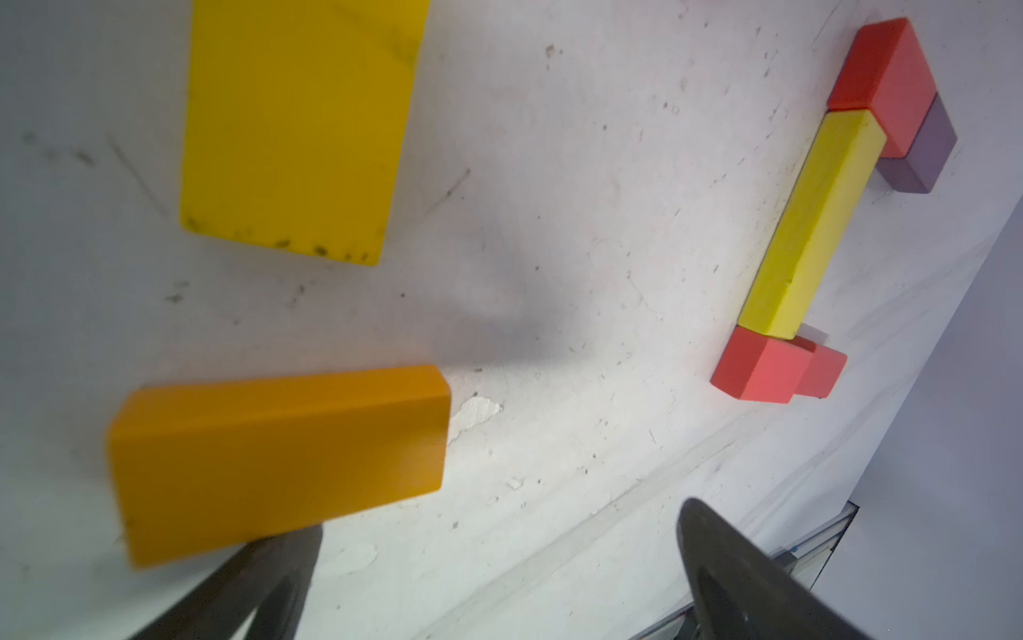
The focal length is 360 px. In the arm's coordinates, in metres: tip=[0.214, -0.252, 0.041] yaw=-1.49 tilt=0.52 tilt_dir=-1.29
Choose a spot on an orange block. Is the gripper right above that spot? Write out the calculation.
Orange block: at (276, 460)
Spot straight below the gripper: (464, 455)
Error right in the picture ≈ -0.046 m
Error up in the picture ≈ 0.031 m
Picture right, in the arm's axes = (cos(yaw), sin(yaw)) = (cos(-1.49), sin(-1.49)) = (0.081, -0.997)
Picture up, in the arm's axes = (-sin(yaw), cos(yaw)) = (0.997, 0.081)
Move = error right × picture right + error up × picture up = -0.046 × (0.081, -0.997) + 0.031 × (0.997, 0.081) = (0.027, 0.048) m
New position = tip + move = (0.214, -0.252) + (0.027, 0.048) = (0.241, -0.204) m
Length of the move = √(0.027² + 0.048²) = 0.055 m
Lined up (within 0.02 m)? 0.055 ≥ 0.02, so no
